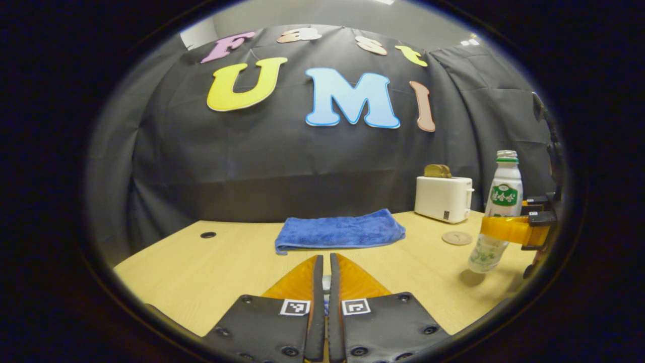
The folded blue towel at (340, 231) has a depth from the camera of 43 cm.
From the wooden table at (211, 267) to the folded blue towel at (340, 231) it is 35 cm.
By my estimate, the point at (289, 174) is 55 cm from the camera.
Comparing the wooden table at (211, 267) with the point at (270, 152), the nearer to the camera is the wooden table at (211, 267).
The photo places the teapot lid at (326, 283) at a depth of 8 cm.
